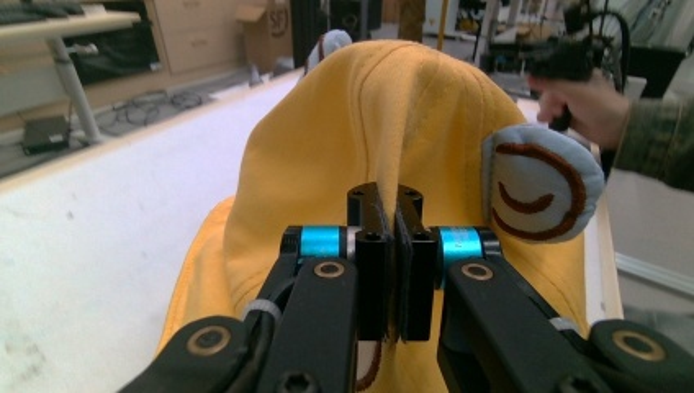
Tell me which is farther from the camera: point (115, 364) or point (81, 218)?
point (81, 218)

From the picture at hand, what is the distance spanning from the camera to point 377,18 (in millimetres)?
4371

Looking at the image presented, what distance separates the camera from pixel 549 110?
1.368 feet

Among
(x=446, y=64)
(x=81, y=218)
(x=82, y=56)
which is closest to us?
(x=446, y=64)

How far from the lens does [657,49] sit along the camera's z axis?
227.7cm

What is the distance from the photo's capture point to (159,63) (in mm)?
2706

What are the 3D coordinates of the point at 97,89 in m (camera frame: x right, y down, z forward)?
(-1.690, -0.726, 2.384)

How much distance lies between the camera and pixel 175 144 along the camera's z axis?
1.432ft

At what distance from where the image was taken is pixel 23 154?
1.80m

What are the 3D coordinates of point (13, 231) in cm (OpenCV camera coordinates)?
(-27.8, 2.9, 29.4)

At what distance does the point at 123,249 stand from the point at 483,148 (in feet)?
0.90

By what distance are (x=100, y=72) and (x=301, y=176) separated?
9.542 ft

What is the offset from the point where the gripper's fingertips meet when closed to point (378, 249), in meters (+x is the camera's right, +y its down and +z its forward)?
(-0.002, 0.005, -0.032)

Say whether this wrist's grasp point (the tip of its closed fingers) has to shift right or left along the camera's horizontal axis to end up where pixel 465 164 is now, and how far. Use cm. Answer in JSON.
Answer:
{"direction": "right", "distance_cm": 4.2}

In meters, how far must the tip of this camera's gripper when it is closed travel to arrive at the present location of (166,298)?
0.19

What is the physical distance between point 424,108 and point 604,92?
1.156 feet

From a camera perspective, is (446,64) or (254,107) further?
(254,107)

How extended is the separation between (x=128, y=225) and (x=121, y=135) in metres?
2.10

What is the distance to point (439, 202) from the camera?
0.16 meters

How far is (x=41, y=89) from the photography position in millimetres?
1595

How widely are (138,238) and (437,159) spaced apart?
257mm

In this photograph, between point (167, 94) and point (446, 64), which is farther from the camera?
point (167, 94)

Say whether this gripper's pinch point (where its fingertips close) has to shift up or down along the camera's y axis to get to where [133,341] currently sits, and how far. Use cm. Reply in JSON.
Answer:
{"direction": "down", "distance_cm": 8.0}

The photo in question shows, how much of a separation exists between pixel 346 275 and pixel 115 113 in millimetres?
2802

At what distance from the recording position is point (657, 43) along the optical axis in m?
2.39

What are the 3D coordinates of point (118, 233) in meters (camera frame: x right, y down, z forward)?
(-0.191, 0.031, 0.295)

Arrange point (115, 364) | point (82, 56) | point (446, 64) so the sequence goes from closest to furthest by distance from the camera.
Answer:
1. point (446, 64)
2. point (115, 364)
3. point (82, 56)
